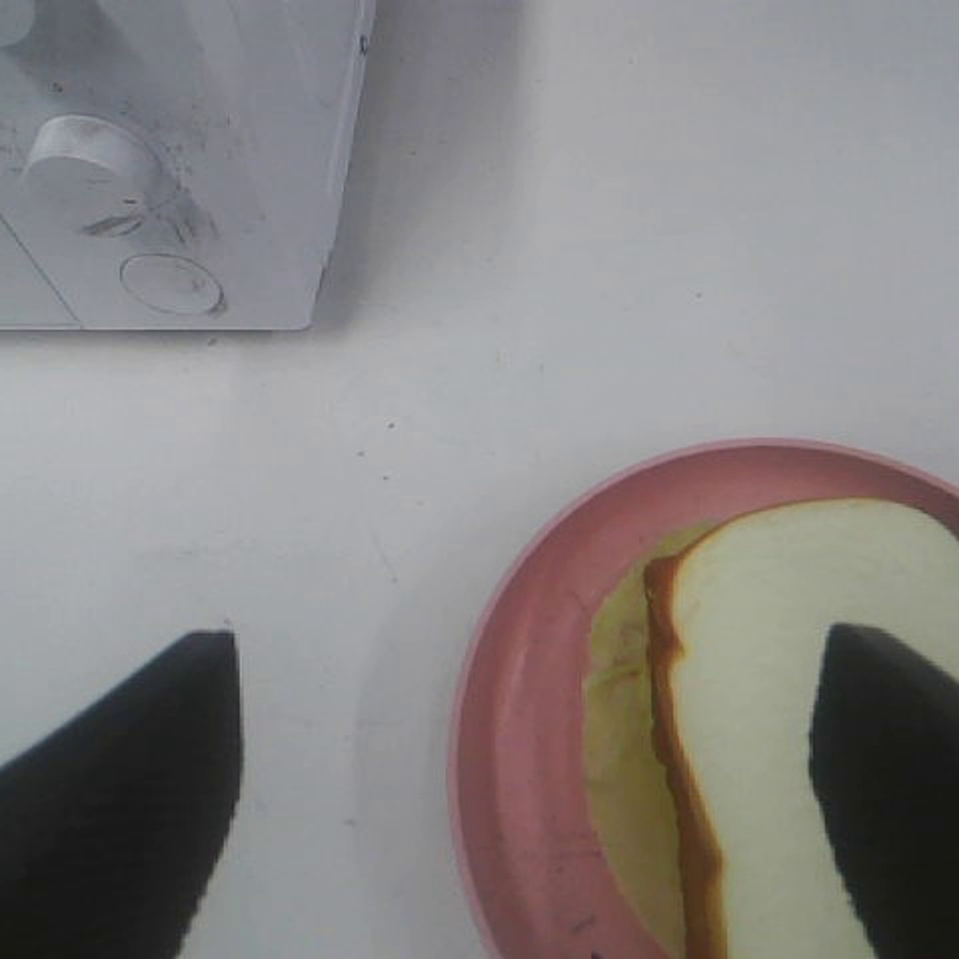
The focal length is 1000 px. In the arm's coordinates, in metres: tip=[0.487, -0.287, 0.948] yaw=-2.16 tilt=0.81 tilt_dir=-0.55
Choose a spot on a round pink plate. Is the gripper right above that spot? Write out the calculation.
Round pink plate: at (548, 900)
Spot straight below the gripper: (540, 832)
Offset right in the image ≈ 0.003 m
Offset up in the image ≈ -0.019 m
Image right, in the arm's axes = (cos(yaw), sin(yaw)) = (cos(-2.16), sin(-2.16)) = (-0.556, -0.831)
Image up, in the arm's axes = (-sin(yaw), cos(yaw)) = (0.831, -0.556)
Move = offset right × image right + offset up × image up = 0.003 × (-0.556, -0.831) + (-0.019) × (0.831, -0.556) = (-0.017, 0.008) m
Target = tip + move = (0.487, -0.287) + (-0.017, 0.008) = (0.470, -0.279) m
Length of the move = √((-0.017)² + 0.008²) = 0.019 m
Lined up (within 0.02 m)? 0.019 < 0.02, so yes
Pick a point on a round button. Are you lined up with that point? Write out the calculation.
Round button: at (164, 280)
Spot straight below the gripper: (540, 832)
Offset right in the image ≈ -0.136 m
Offset up in the image ≈ 0.189 m
Image right, in the arm's axes = (cos(yaw), sin(yaw)) = (cos(-2.16), sin(-2.16)) = (-0.556, -0.831)
Image up, in the arm's axes = (-sin(yaw), cos(yaw)) = (0.831, -0.556)
Move = offset right × image right + offset up × image up = -0.136 × (-0.556, -0.831) + 0.189 × (0.831, -0.556) = (0.233, 0.008) m
Target = tip + move = (0.487, -0.287) + (0.233, 0.008) = (0.720, -0.279) m
Length of the move = √(0.233² + 0.008²) = 0.233 m
Lined up (within 0.02 m)? 0.233 ≥ 0.02, so no
